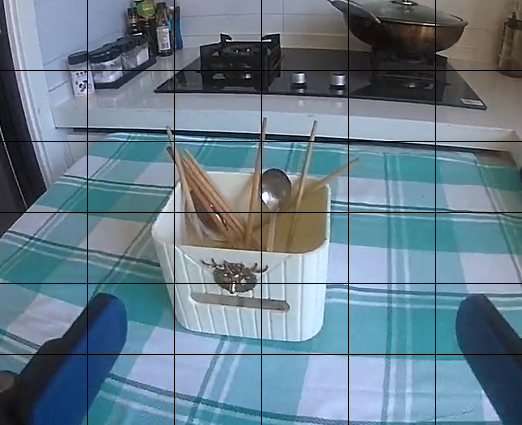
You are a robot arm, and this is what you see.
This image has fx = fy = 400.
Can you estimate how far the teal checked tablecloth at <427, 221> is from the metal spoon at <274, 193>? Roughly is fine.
~26 cm
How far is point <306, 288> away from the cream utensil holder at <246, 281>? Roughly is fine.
~5 cm
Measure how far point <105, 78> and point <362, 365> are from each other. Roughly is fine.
~88 cm
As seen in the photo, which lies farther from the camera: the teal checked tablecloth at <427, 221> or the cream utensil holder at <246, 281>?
the teal checked tablecloth
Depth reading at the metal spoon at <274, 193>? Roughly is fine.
~43 cm
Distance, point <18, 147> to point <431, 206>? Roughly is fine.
~92 cm
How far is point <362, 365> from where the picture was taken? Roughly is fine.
~37 cm
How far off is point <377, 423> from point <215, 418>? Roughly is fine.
~15 cm
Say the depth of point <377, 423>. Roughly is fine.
~31 cm
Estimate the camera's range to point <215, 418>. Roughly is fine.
~33 cm
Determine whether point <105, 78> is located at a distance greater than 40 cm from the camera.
yes
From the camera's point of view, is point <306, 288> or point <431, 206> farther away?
point <431, 206>
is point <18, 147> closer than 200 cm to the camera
yes
